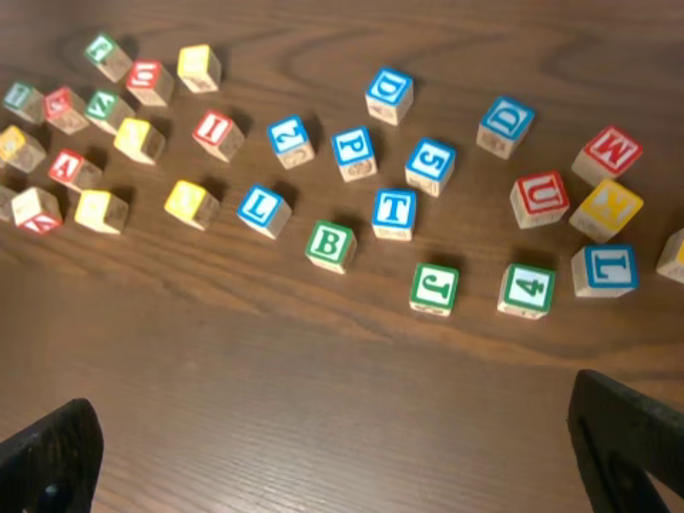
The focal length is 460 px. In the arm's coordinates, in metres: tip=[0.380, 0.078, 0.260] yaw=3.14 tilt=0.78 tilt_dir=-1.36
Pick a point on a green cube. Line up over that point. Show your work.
Green cube: at (432, 297)
Going straight down, the gripper lands at: (392, 416)
Gap right in the picture ≈ 0.033 m
Gap up in the picture ≈ 0.081 m
Picture right, in the arm's axes = (cos(yaw), sin(yaw)) = (cos(3.14), sin(3.14)) = (-1.000, 0.002)
Picture up, in the arm's axes = (-sin(yaw), cos(yaw)) = (-0.002, -1.000)
Move = gap right · picture right + gap up · picture up = 0.033 · (-1.000, 0.002) + 0.081 · (-0.002, -1.000) = (-0.033, -0.081) m
Target = tip + move = (0.380, 0.078) + (-0.033, -0.081) = (0.347, -0.003) m
Distance to move = √((-0.033)² + (-0.081)²) = 0.087 m
Lined up before moving (within 0.02 m)? 0.087 ≥ 0.02, so no
